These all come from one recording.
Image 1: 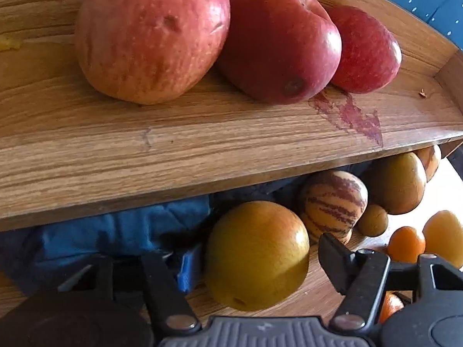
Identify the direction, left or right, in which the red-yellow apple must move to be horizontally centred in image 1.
right
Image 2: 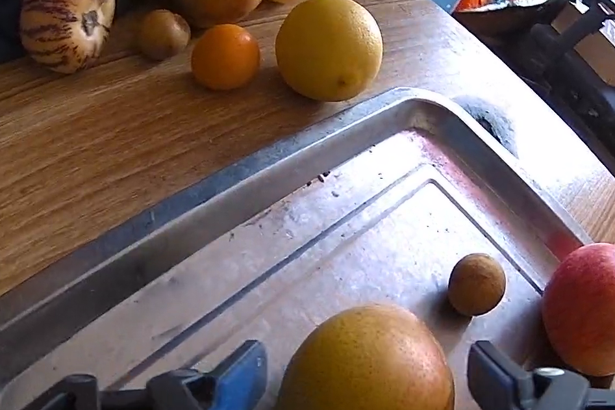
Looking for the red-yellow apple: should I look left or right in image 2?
right
